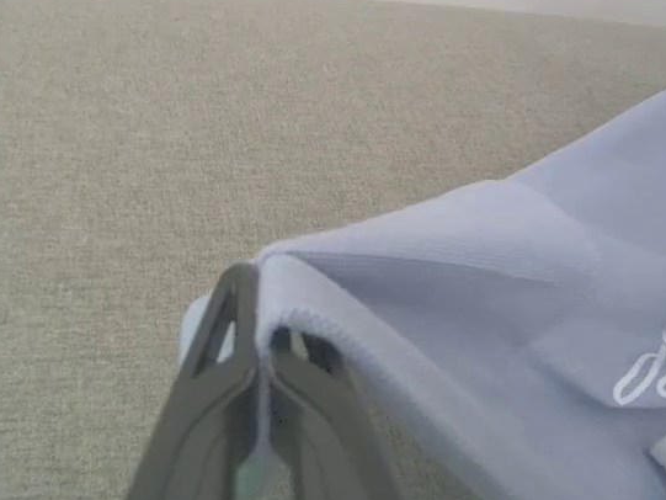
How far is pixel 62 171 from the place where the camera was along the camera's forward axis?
0.251m

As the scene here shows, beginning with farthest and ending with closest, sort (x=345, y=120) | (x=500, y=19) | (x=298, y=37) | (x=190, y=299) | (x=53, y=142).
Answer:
(x=500, y=19), (x=298, y=37), (x=345, y=120), (x=53, y=142), (x=190, y=299)

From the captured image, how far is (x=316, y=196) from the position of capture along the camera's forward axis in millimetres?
271

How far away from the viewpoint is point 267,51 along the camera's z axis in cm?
35.3

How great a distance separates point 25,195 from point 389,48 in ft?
0.795

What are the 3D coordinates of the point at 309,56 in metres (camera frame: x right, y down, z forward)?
(-0.014, -0.116, 0.358)

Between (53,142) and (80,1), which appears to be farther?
(80,1)

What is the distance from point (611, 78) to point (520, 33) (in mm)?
71

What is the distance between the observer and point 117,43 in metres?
0.329

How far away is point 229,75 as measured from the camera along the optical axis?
0.325m

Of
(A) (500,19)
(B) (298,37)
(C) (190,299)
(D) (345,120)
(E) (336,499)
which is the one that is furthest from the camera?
(A) (500,19)

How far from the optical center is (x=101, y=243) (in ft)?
0.757

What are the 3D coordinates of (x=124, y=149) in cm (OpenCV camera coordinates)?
(-9.5, -4.6, 26.7)

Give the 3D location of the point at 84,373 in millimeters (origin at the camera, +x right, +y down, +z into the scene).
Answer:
(-83, 42, 197)

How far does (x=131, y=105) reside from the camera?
29.1 centimetres

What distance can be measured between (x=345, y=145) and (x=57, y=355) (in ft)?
0.548

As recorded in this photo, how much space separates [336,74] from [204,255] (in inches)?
6.33

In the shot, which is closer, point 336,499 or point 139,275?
point 336,499

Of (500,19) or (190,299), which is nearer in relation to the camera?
(190,299)

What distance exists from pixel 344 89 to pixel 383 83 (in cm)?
2.7

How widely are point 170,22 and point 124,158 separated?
134 mm

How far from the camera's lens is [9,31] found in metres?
0.319

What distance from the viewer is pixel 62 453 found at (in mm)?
181
